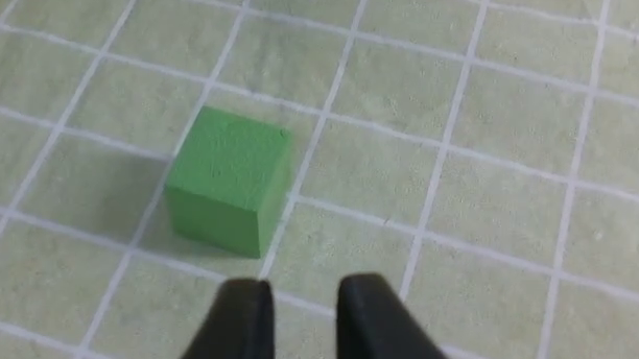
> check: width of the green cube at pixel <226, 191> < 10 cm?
yep
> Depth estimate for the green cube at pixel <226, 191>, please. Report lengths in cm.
~31.7 cm
